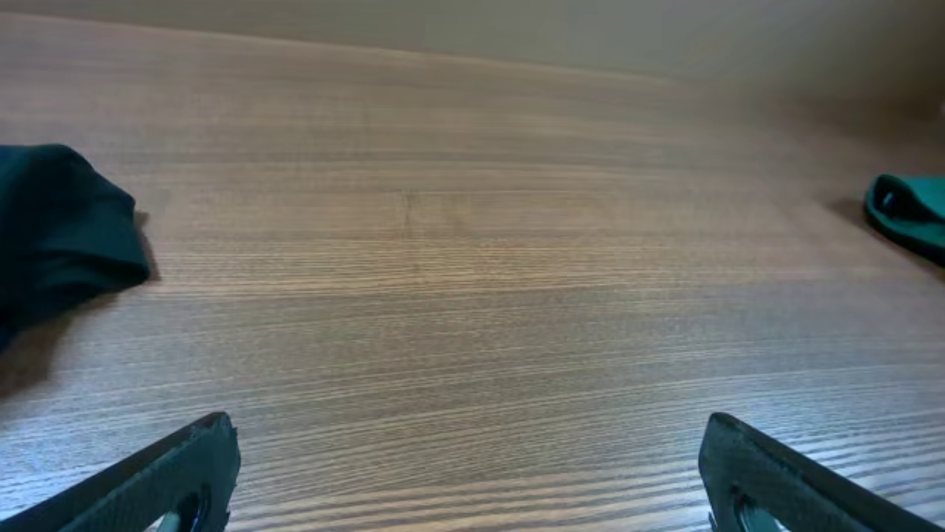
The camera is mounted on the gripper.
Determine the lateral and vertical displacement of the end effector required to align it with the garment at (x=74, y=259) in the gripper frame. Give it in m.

left by 0.206 m, down by 0.032 m

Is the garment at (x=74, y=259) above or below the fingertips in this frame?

above

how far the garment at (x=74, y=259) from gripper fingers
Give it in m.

0.257 m

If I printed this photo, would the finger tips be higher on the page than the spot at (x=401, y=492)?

yes

